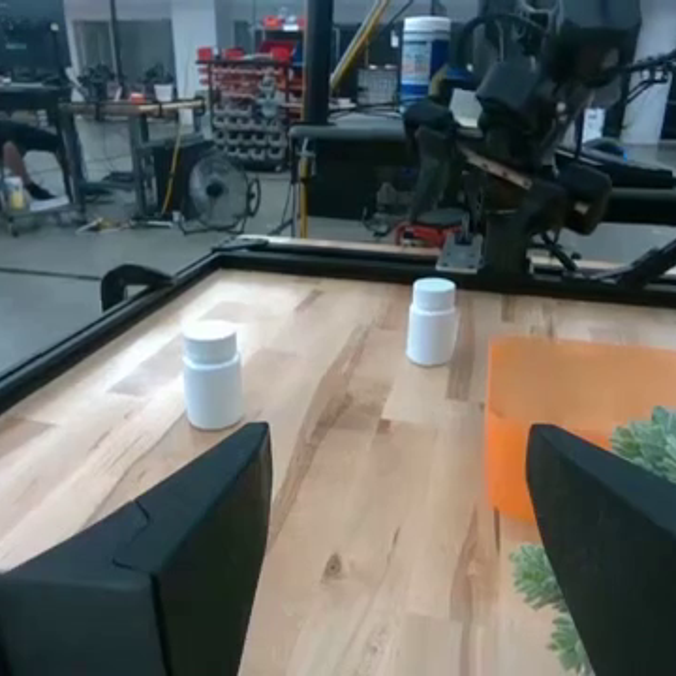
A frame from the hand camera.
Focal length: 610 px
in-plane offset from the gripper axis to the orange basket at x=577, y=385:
5.8 inches right, then 4.5 inches down
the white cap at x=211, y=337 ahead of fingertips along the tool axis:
11.7 inches
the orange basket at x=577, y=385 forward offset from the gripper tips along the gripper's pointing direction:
11.3 inches
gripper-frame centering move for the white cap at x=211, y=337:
4.1 inches left, then 3.2 inches down
